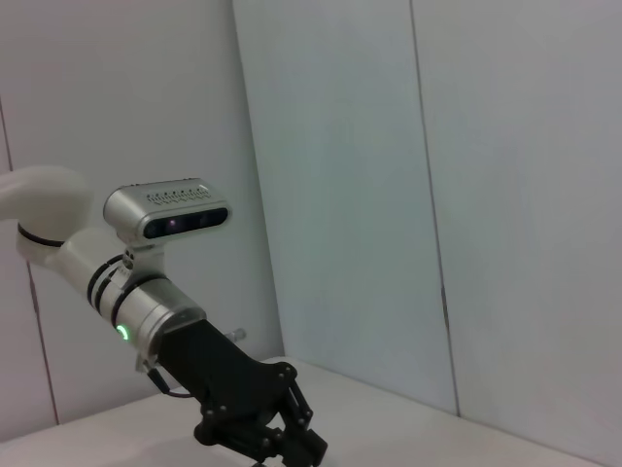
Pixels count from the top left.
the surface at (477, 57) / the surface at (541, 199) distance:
15 cm.
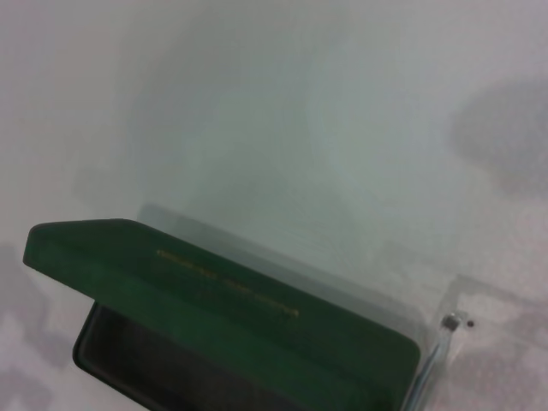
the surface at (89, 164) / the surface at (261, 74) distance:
12 cm.
